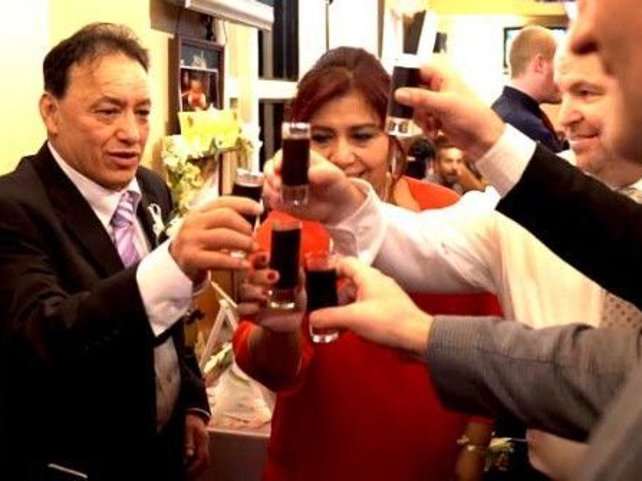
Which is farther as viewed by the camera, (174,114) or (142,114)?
(174,114)

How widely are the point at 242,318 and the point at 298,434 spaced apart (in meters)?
0.27

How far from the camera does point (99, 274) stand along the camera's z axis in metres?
2.03

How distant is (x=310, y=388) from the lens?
1857mm

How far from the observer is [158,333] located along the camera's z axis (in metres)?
1.74

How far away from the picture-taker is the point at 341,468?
185cm

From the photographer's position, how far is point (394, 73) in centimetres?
176

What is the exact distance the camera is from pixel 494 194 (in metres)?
1.93

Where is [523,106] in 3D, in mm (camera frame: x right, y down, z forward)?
(915, -603, 4130)

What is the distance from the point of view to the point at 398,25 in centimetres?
875

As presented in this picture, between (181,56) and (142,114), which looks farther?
(181,56)

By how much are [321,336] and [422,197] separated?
24.0 inches

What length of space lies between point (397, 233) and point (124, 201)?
0.77m

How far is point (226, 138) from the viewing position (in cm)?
416

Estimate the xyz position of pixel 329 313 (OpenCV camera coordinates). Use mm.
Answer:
(15, 125, 1570)

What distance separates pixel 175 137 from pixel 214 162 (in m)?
0.55

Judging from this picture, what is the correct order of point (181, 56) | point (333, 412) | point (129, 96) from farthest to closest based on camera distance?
point (181, 56) → point (129, 96) → point (333, 412)

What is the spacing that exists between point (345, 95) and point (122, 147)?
552mm

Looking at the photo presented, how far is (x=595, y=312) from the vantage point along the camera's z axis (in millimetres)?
1543

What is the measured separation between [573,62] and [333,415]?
870 mm

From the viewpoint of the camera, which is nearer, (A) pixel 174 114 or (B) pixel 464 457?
(B) pixel 464 457

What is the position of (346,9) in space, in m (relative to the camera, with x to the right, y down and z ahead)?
(0.22, -1.97, 7.84)

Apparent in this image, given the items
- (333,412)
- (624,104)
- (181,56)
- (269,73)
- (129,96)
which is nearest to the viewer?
(624,104)
